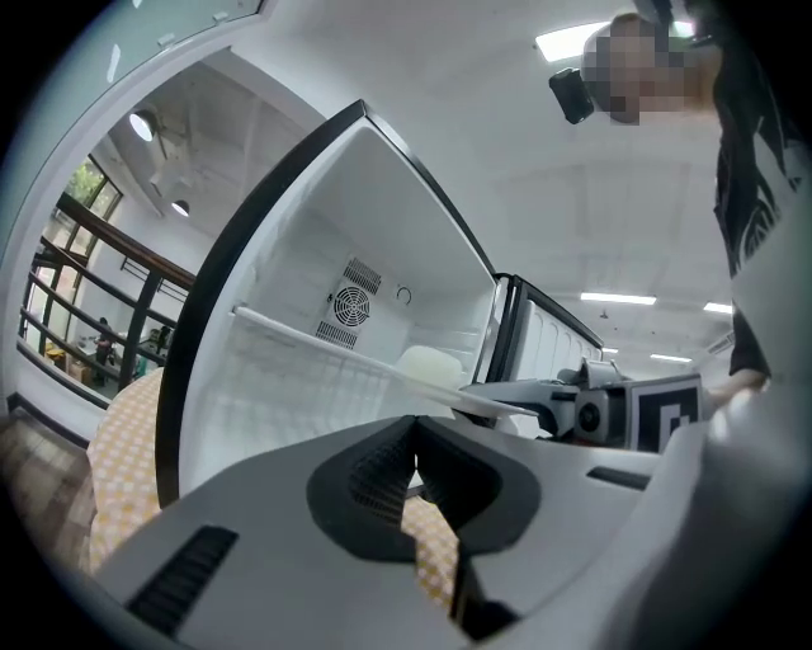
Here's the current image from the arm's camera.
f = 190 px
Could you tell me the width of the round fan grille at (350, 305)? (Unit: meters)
~0.07 m.
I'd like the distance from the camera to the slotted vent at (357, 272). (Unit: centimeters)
~39 cm.
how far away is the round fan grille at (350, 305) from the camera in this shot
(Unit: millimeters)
~386 mm.
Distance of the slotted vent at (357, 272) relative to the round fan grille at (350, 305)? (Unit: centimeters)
~7 cm.
